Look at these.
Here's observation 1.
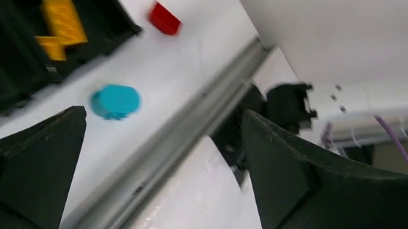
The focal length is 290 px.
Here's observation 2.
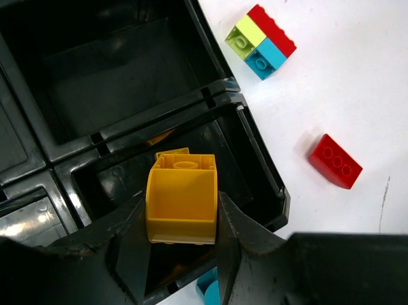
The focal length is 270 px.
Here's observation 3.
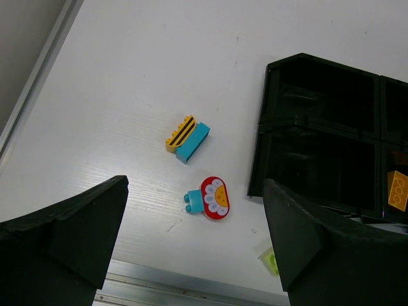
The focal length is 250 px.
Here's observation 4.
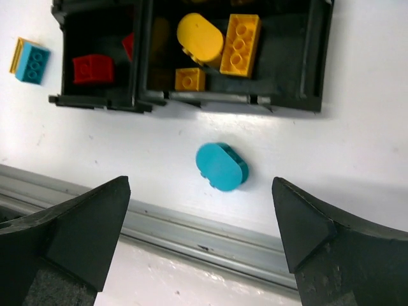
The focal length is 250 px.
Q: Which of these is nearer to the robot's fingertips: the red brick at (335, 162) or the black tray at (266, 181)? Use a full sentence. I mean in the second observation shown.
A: When the red brick at (335, 162) and the black tray at (266, 181) are compared by distance to the fingertips, the closer is the black tray.
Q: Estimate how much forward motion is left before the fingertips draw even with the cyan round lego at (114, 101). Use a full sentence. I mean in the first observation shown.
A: Projected onto the approach axis, the distance from the fingertips to the cyan round lego at (114, 101) comes to 14.2 centimetres.
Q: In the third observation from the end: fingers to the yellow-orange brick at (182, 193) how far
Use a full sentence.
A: The yellow-orange brick at (182, 193) lies roughly 1.3 centimetres from the fingertips.
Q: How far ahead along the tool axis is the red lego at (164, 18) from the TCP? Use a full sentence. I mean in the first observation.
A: The approach depth from the fingertips to the red lego at (164, 18) is about 32.5 centimetres.
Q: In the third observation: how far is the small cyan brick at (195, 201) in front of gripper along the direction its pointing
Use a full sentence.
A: The forward distance from the fingertips along the gripper's axis to the small cyan brick at (195, 201) is 9.7 centimetres.
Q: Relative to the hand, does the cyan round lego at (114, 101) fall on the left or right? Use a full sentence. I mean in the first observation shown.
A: The cyan round lego at (114, 101) lies to the gripper's left.
